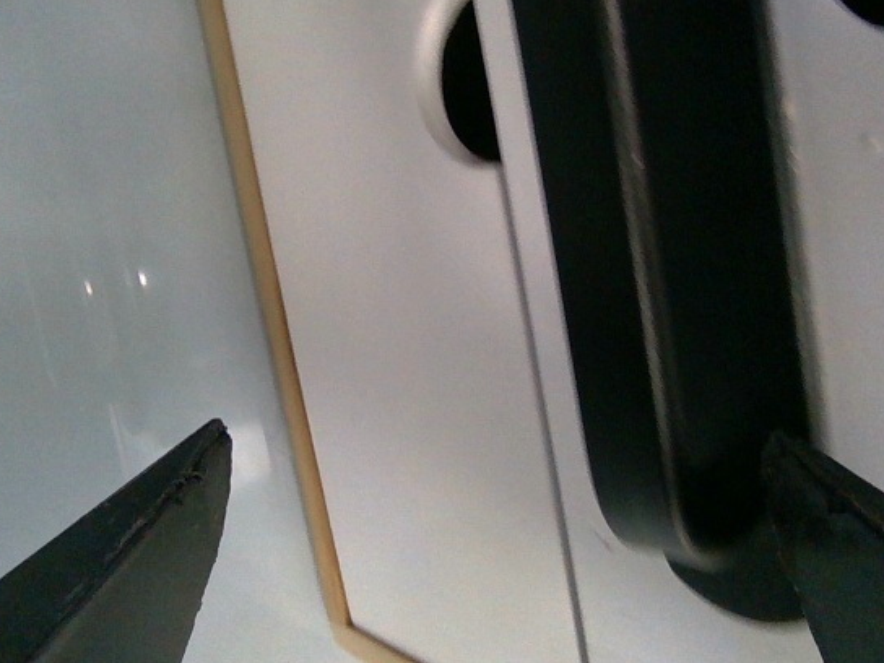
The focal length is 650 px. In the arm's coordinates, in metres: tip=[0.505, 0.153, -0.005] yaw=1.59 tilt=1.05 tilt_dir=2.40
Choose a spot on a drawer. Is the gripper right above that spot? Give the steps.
Drawer: pixel (875, 171)
Spot straight below the gripper: (100, 423)
Error right in the image ~ 0.019 m
Error up in the image ~ 0.040 m
Image right, in the arm's axes = (cos(yaw), sin(yaw)) = (cos(1.59), sin(1.59)) = (-0.019, 1.000)
Image up, in the arm's axes = (-sin(yaw), cos(yaw)) = (-1.000, -0.019)
Move = error right * image right + error up * image up = 0.019 * (-0.019, 1.000) + 0.040 * (-1.000, -0.019) = (-0.040, 0.018) m
New position = tip + move = (0.505, 0.153) + (-0.040, 0.018) = (0.465, 0.171) m
Distance to move = sqrt((-0.040)**2 + 0.018**2) = 0.044 m
Lined up (within 0.02 m)? 0.044 >= 0.02, so no
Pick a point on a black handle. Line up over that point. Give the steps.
Black handle: pixel (655, 233)
Spot straight below the gripper: (100, 423)
Error right in the image ~ -0.004 m
Error up in the image ~ 0.029 m
Image right, in the arm's axes = (cos(yaw), sin(yaw)) = (cos(1.59), sin(1.59)) = (-0.019, 1.000)
Image up, in the arm's axes = (-sin(yaw), cos(yaw)) = (-1.000, -0.019)
Move = error right * image right + error up * image up = -0.004 * (-0.019, 1.000) + 0.029 * (-1.000, -0.019) = (-0.029, -0.005) m
New position = tip + move = (0.505, 0.153) + (-0.029, -0.005) = (0.476, 0.148) m
Distance to move = sqrt((-0.029)**2 + (-0.005)**2) = 0.029 m
Lined up already (within 0.02 m)? 0.029 >= 0.02, so no
